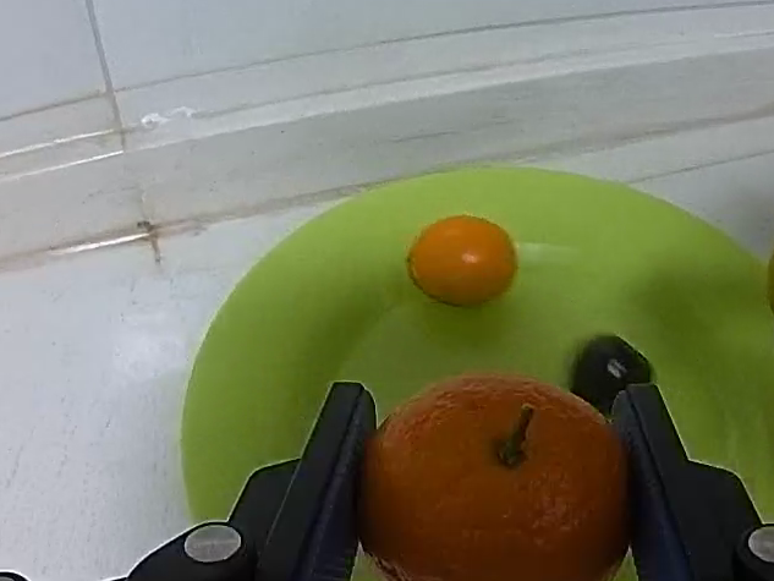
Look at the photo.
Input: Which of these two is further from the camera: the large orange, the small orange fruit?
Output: the small orange fruit
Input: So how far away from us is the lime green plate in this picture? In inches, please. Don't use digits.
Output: nine inches
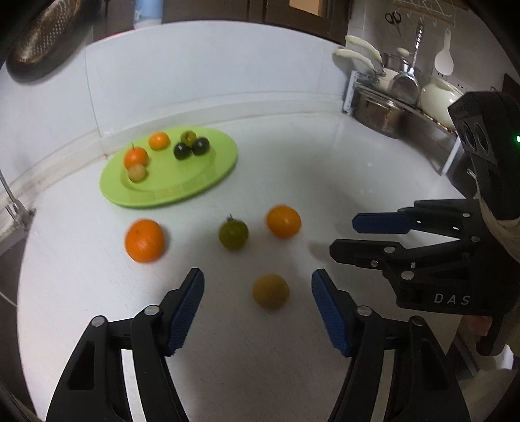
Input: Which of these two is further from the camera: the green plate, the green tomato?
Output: the green plate
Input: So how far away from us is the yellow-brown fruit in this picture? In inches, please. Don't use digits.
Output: six inches
